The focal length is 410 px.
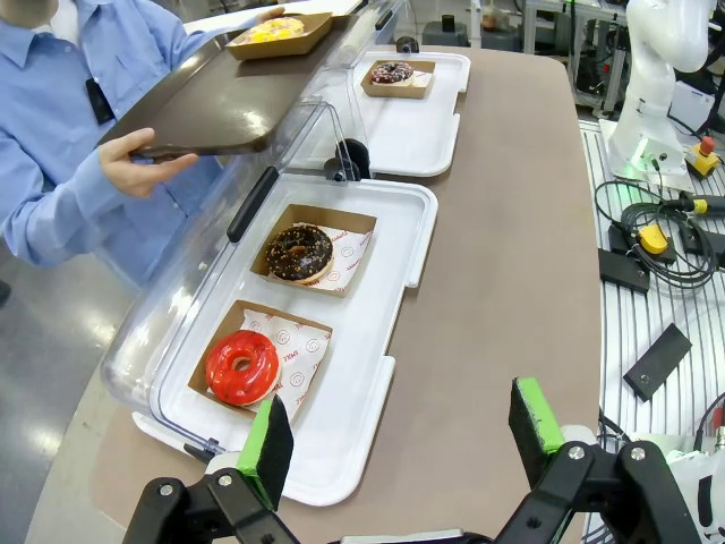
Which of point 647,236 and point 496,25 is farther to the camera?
point 496,25

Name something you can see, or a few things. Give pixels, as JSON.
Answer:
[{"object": "yellow donut", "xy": [278, 27]}]

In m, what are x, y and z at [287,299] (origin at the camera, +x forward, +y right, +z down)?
(0.538, -0.098, 0.029)

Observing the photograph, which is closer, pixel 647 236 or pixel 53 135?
pixel 53 135

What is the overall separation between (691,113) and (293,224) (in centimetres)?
211.4

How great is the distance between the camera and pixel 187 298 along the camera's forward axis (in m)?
0.327

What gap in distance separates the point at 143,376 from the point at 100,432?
143.3 cm

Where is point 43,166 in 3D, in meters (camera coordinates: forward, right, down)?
(0.482, -0.491, -0.173)

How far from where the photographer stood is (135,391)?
0.979ft

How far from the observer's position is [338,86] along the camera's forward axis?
0.533 metres

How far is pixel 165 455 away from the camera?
1.429 feet

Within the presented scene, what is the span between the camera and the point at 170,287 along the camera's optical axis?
1.115 feet

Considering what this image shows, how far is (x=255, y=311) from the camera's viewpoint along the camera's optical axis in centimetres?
52.3

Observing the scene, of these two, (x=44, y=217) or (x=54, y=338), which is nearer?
(x=44, y=217)

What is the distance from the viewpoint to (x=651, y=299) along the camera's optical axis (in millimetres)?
612

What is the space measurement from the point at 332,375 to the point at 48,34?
2.138 feet

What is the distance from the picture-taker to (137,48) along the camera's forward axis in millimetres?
556

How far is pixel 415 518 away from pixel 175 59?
2.658 feet
